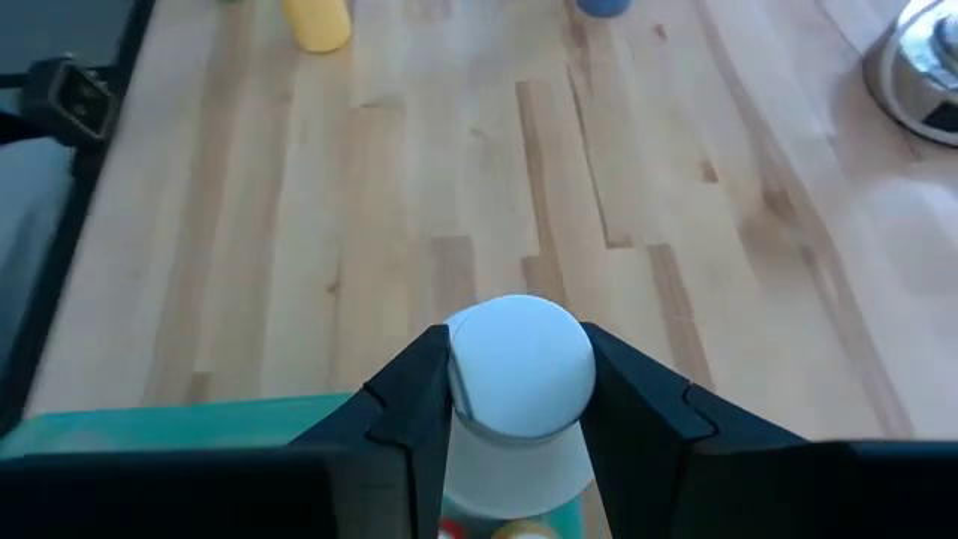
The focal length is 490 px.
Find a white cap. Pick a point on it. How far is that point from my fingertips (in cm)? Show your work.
Where the fingertips would meet: at (524, 350), depth ~ 10.9 cm
White cap: at (520, 361), depth ~ 9.4 cm
Forward = object depth - fingertip depth = 9.4 - 10.9 = -1.5 cm
Right of the fingertips ~ -0.2 cm
Down from the fingertips ~ 0.0 cm
Straight-line distance = sqrt(forward**2 + right**2 + down**2) = sqrt((-1.5)**2 + (-0.2)**2 + 0.0**2) = 1.5 cm
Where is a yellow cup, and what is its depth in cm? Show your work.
Position in the image: (310, 32)
Opposite edges: (291, 26), (351, 26)
Span in pixels = 351 - 291 = 60 px
True span ~ 4.7 cm
Distance from the camera = focal length * true span / span in pixels = 490 * 4.7 / 60 = 38.4 cm
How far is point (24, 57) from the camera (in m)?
0.421
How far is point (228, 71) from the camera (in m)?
0.404
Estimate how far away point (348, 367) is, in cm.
29.0
